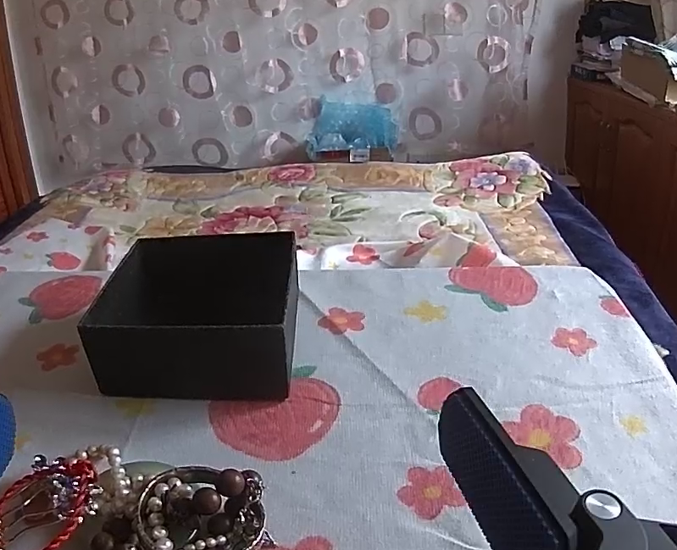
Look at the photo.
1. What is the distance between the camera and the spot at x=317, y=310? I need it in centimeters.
40.0 cm
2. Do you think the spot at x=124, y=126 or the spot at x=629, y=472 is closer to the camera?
The spot at x=629, y=472
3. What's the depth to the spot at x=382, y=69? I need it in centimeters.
204.4 cm
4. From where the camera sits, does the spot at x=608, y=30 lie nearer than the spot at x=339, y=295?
No
